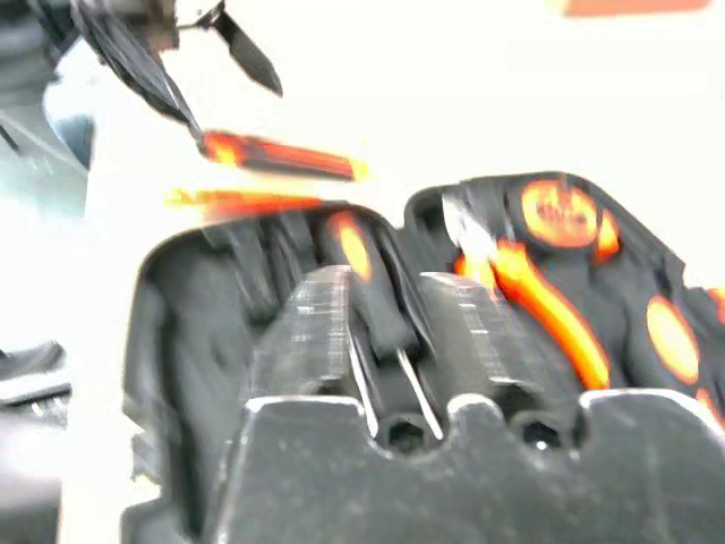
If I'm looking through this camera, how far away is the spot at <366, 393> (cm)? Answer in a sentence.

From the viewpoint of this photo, the spot at <366, 393> is 20.0 cm away.

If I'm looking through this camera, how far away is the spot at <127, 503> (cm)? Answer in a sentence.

From the viewpoint of this photo, the spot at <127, 503> is 17.7 cm away.

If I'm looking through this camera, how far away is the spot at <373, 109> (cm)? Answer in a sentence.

From the viewpoint of this photo, the spot at <373, 109> is 39.5 cm away.

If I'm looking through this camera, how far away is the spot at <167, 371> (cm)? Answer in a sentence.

From the viewpoint of this photo, the spot at <167, 371> is 20.4 cm away.

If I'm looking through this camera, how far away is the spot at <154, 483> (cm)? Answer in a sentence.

From the viewpoint of this photo, the spot at <154, 483> is 17.1 cm away.

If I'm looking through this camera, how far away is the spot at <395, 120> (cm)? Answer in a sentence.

From the viewpoint of this photo, the spot at <395, 120> is 38.3 cm away.

